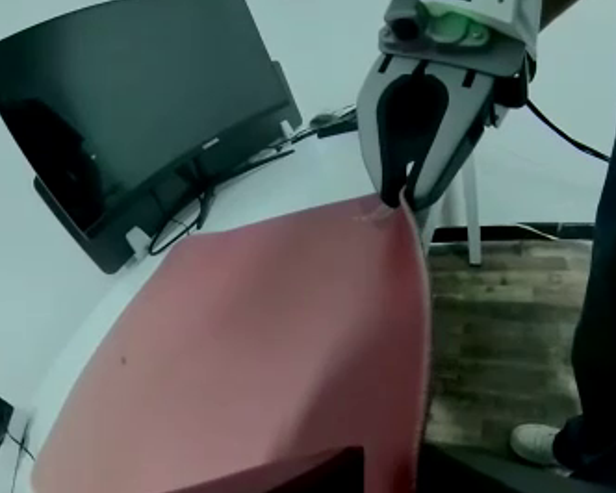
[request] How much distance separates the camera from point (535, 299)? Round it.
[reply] The range from the camera to point (535, 299) is 84 centimeters.
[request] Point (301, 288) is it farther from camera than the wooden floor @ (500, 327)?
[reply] No
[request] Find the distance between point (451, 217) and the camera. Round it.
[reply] The distance between the lens and point (451, 217) is 122 centimeters.
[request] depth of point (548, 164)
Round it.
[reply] Point (548, 164) sits 88 centimeters from the camera.
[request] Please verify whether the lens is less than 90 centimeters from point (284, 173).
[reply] Yes
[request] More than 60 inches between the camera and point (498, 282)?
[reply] No
